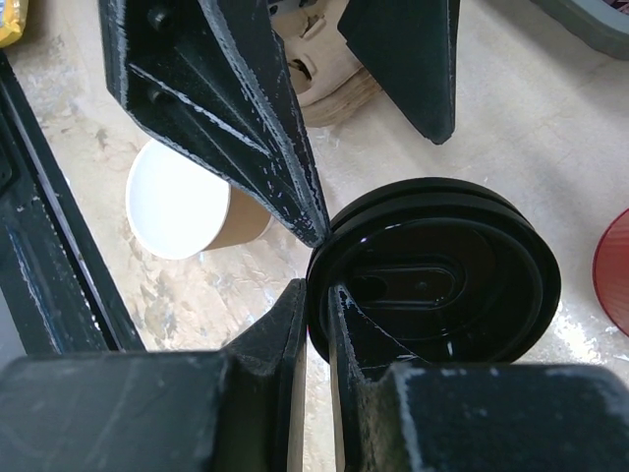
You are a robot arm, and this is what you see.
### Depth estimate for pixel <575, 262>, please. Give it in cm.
Roughly 25.4 centimeters from the viewpoint.

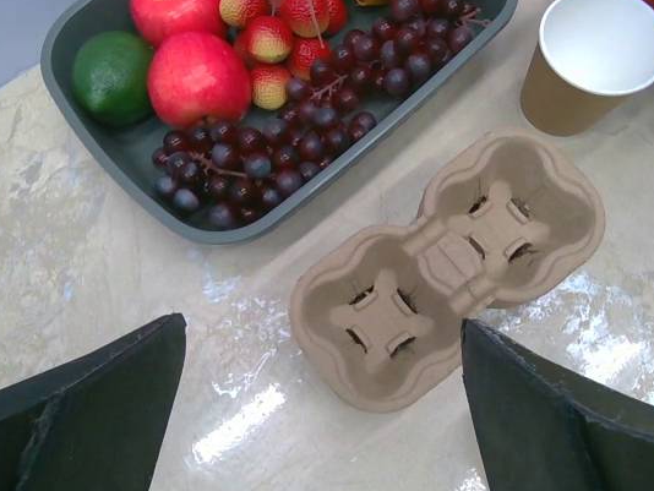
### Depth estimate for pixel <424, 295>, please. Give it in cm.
Roughly 31.4 centimeters from the viewpoint.

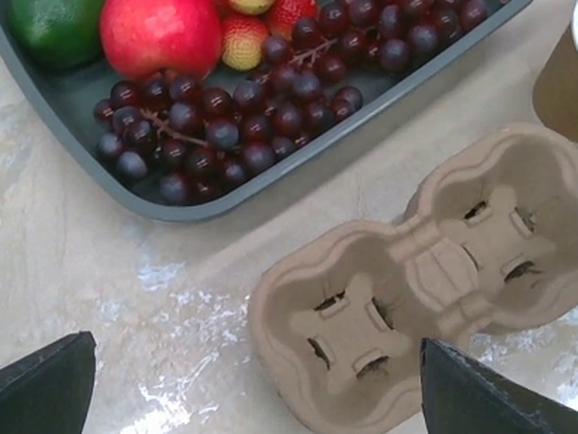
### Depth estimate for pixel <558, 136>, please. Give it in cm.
Roughly 32.2 centimeters from the viewpoint.

